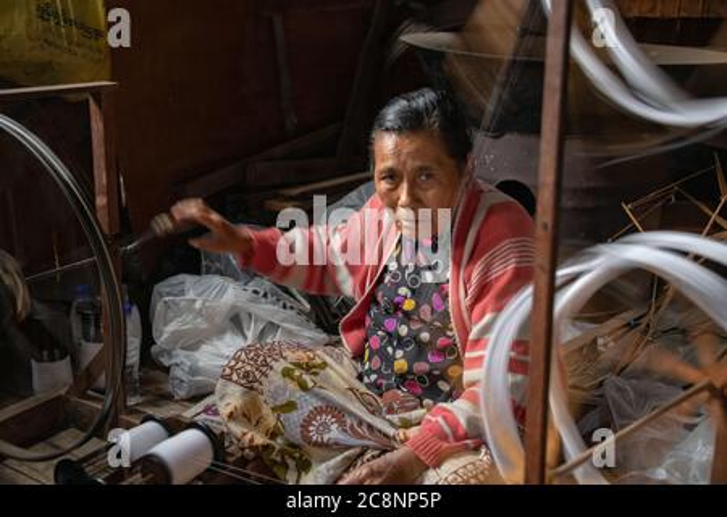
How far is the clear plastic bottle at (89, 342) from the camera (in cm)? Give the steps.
Endpoints: (86, 284), (91, 387)
Real size: about 31.1 cm
Apparent size = sqrt((91 - 86)^2 + (387 - 284)^2) = 103 px
Focal length: about 830 px
Depth = focal length * real size / apparent size = 830 * 31.1 / 103 = 250.6 cm
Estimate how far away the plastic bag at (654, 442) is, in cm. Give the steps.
Endpoints: (592, 458), (712, 457)
Real size: about 30.6 cm
Apparent size = sqrt((712 - 592)^2 + (458 - 457)^2) = 120 px
Depth = focal length * real size / apparent size = 830 * 30.6 / 120 = 211.7 cm
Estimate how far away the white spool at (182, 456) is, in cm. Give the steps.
Endpoints: (149, 474), (212, 442)
Real size: about 15.3 cm
Apparent size = sqrt((212 - 149)^2 + (474 - 442)^2) = 71 px
Depth = focal length * real size / apparent size = 830 * 15.3 / 71 = 178.9 cm
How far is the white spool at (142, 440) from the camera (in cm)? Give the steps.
Endpoints: (121, 463), (168, 429)
Real size: about 13.4 cm
Apparent size = sqrt((168 - 121)^2 + (463 - 429)^2) = 58 px
Depth = focal length * real size / apparent size = 830 * 13.4 / 58 = 191.8 cm
